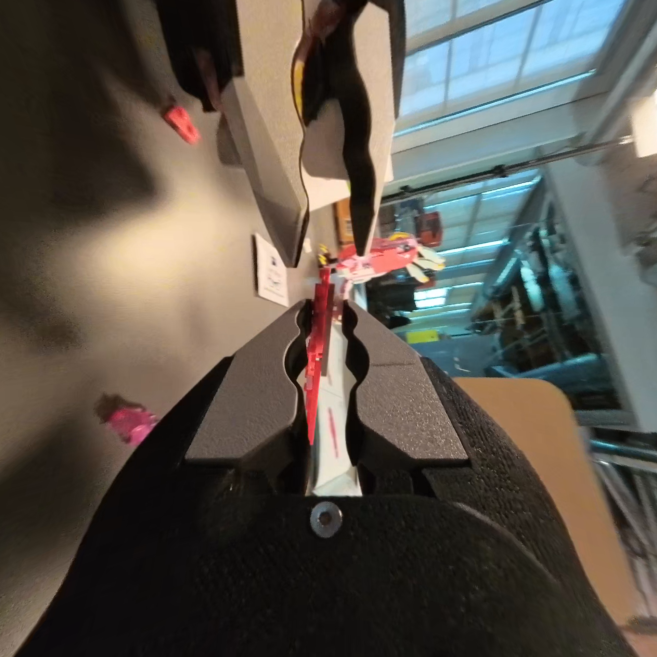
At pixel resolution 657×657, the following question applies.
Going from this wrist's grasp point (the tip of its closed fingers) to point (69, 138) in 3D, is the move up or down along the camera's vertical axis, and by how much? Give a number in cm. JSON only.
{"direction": "up", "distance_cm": 5.5}

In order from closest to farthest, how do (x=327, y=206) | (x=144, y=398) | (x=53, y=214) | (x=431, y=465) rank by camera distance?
(x=431, y=465), (x=53, y=214), (x=144, y=398), (x=327, y=206)

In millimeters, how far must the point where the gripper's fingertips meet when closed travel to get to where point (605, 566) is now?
593

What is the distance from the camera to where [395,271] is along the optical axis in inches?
193.81

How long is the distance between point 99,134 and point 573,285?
4.35m

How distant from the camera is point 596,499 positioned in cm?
43.7

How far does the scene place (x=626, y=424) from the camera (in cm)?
227.9

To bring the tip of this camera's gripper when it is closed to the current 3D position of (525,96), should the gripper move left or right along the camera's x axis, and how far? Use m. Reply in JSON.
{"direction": "right", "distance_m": 2.009}

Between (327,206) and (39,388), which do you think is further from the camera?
(327,206)

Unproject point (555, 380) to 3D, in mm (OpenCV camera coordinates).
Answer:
(3341, 767, 4050)

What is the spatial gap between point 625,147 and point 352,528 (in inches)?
168.40

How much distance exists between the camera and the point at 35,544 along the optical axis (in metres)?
0.08

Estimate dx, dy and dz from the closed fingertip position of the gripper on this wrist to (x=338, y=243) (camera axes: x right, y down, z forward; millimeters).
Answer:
(19, -145, 360)

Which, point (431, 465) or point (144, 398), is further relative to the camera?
point (144, 398)

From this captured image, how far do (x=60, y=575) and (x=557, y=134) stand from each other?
418.4 centimetres

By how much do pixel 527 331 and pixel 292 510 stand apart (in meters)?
5.91

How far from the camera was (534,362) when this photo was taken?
4.75 meters

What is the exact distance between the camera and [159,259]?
0.13 meters

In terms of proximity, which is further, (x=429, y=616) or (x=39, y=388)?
(x=39, y=388)

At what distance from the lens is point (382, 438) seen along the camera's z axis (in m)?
0.07

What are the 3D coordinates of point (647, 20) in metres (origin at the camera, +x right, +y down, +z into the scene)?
(2.608, -2.524, 2.256)

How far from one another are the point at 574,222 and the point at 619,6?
5.407ft

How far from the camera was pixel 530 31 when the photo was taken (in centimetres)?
237.8

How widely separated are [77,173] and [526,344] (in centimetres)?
597.9

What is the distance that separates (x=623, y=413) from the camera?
2.33 m

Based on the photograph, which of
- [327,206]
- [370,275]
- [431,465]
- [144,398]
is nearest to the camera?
[431,465]

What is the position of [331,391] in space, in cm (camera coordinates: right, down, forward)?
(0.4, 8.1, 35.5)
